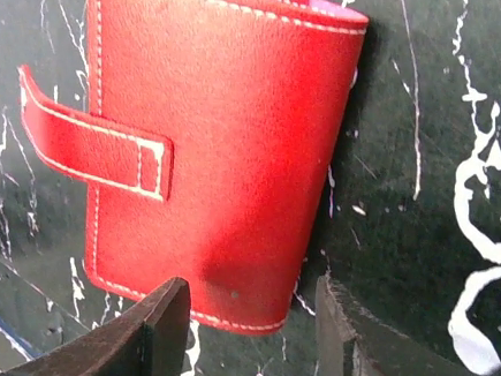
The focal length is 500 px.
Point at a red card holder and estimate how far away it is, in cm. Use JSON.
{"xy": [198, 145], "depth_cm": 13.8}
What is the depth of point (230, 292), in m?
0.162
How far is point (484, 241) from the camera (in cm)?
13.3
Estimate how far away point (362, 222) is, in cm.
15.5
